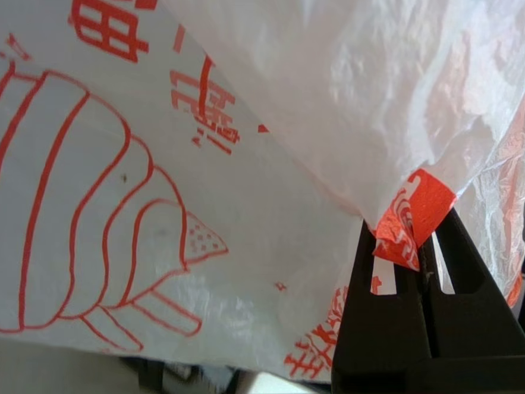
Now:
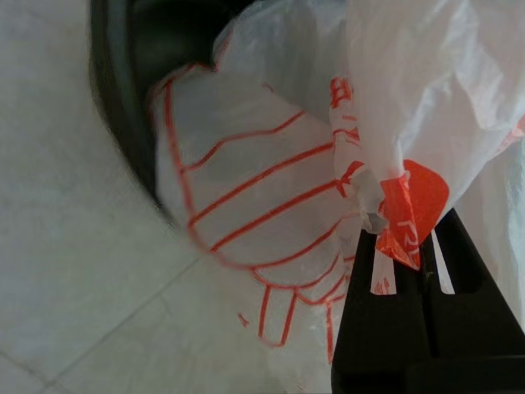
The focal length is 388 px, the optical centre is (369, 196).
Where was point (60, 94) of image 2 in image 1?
out of view
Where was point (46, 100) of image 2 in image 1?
out of view
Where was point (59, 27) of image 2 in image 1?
out of view
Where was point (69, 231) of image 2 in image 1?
out of view
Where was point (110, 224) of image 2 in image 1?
out of view
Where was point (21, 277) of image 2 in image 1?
out of view
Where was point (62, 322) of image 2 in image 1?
out of view
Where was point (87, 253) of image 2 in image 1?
out of view
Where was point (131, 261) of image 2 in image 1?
out of view
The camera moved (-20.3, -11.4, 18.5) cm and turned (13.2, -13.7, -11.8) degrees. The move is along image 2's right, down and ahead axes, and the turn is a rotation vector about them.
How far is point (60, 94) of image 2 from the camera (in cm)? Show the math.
Same point in image 1: out of view, so can't triangulate
Depth by eye ≈ 35.1 cm
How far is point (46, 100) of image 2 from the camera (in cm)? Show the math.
Same point in image 1: out of view, so can't triangulate
Depth by eye ≈ 34.5 cm
